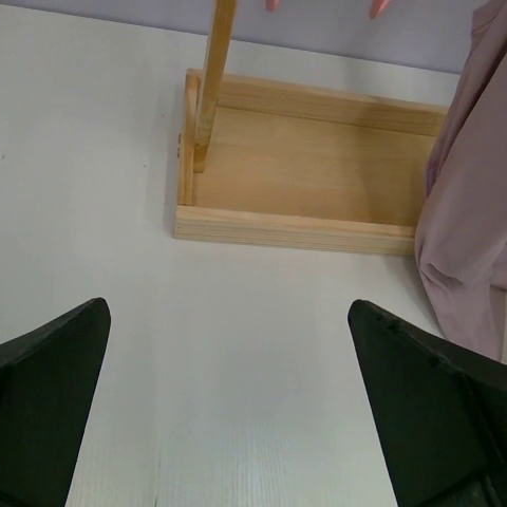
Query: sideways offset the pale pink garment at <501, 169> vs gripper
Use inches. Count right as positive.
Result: 9.8
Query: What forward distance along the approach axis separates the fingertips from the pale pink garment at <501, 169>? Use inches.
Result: 9.1
